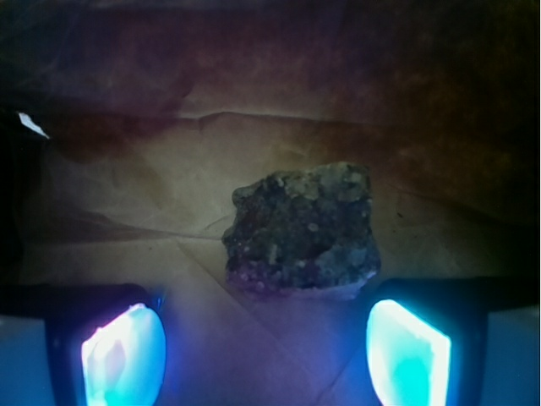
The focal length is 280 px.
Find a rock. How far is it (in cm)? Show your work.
Position in the image: (299, 240)
Edges: (290, 172), (307, 297)
Span in the image = √((307 - 290)² + (297 - 172)²) = 126 px
Real span ≈ 2.6 cm
Distance = focal length × real span / span in the image = 280 × 2.6 / 126 = 5.8 cm
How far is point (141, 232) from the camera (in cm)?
7.1
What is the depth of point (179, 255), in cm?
6.9
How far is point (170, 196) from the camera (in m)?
0.073
